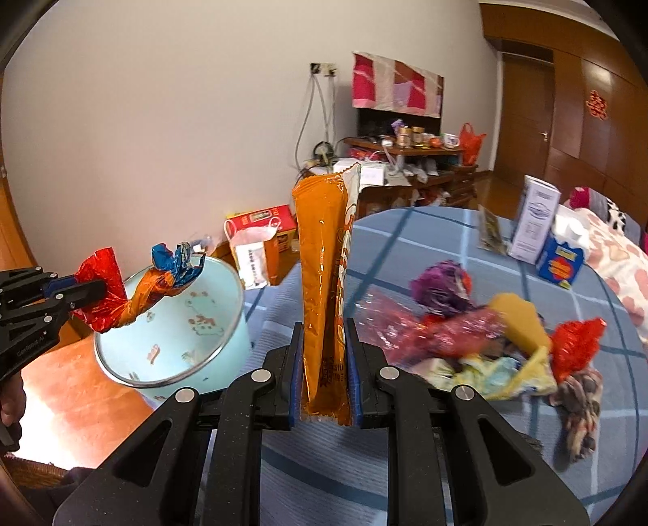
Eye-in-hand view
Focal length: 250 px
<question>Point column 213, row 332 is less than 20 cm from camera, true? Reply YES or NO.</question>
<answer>NO</answer>
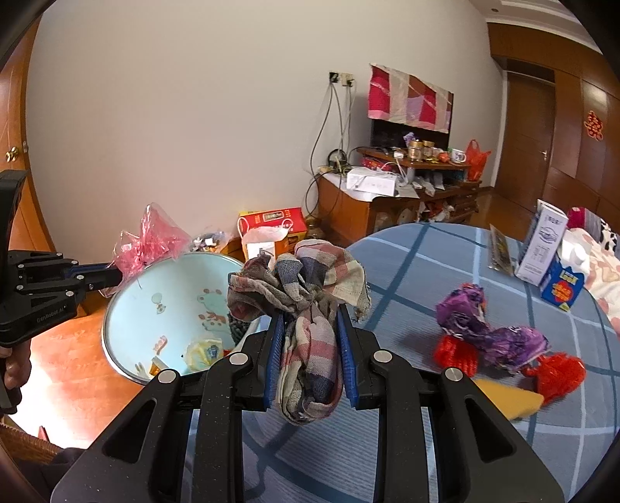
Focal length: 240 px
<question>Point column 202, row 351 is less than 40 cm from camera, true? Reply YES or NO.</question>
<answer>YES</answer>
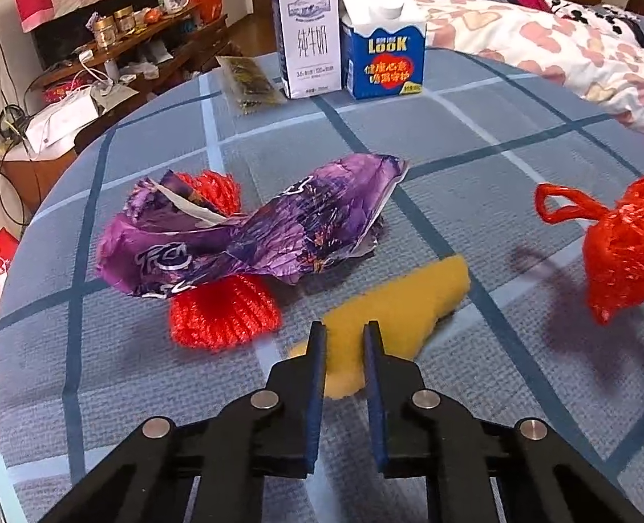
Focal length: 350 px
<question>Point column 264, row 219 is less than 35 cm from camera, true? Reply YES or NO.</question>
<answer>YES</answer>
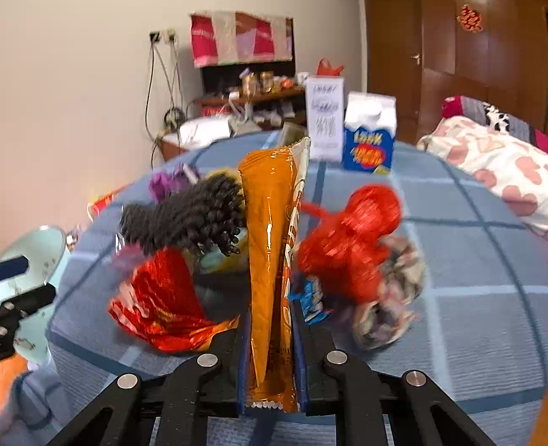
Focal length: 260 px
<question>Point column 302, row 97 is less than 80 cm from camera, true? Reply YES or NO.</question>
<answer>NO</answer>
